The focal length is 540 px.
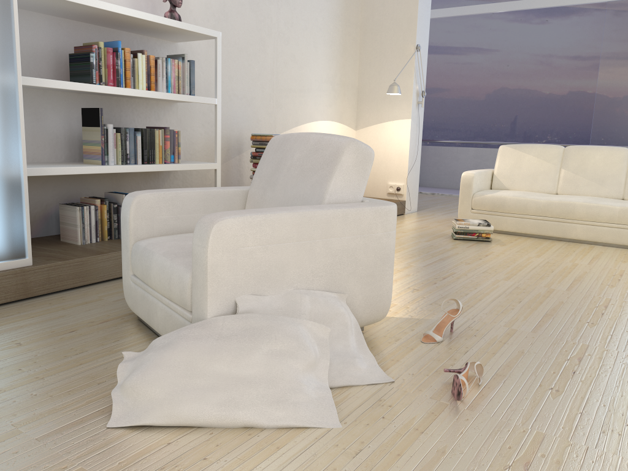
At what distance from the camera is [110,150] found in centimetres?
331

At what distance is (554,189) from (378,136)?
6.67 feet

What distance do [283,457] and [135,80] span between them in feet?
8.94

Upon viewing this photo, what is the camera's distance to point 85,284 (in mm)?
2936

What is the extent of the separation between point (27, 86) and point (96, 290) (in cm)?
125

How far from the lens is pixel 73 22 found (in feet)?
11.3

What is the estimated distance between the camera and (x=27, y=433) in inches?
59.5

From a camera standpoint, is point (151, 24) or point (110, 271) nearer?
point (110, 271)

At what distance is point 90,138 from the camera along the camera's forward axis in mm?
3319

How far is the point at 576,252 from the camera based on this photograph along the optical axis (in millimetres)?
4400

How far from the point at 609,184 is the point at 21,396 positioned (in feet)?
16.8

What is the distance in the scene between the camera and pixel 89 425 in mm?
1562

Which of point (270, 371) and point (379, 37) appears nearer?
point (270, 371)

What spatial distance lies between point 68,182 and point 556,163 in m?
4.43

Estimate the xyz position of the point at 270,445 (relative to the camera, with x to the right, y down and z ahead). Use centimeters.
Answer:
(-12, 58, 149)

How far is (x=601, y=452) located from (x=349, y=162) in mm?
1322

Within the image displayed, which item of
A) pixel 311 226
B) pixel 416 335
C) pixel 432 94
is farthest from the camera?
pixel 432 94

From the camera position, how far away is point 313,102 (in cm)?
574

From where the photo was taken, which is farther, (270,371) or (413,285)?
(413,285)

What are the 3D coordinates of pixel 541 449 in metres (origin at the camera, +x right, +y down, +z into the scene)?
(0.63, 0.60, 1.52)

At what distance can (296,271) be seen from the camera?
1.97 meters

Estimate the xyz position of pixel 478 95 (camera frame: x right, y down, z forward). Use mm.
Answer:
(3798, -3245, 12592)

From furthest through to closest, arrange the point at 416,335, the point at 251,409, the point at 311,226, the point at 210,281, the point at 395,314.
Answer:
the point at 395,314 > the point at 416,335 > the point at 311,226 > the point at 210,281 > the point at 251,409
